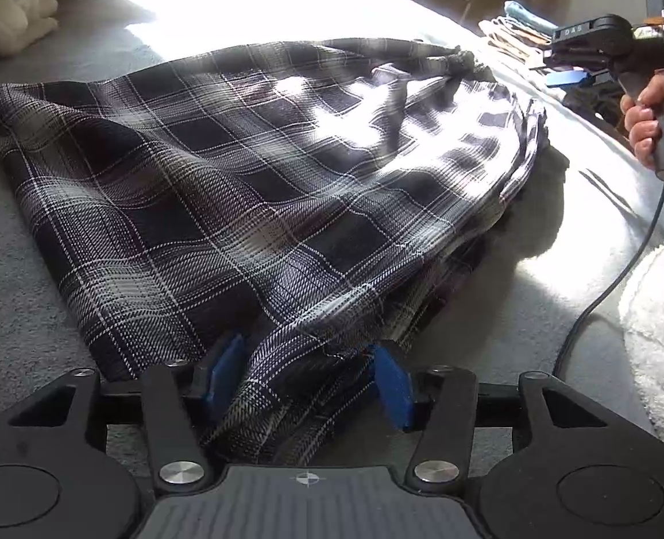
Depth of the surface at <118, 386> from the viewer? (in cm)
9.3
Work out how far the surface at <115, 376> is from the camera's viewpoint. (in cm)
12.2
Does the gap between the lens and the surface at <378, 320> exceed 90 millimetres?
yes
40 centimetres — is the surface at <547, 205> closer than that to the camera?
yes
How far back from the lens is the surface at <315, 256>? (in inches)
6.9
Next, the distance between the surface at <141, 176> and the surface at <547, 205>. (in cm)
29.7
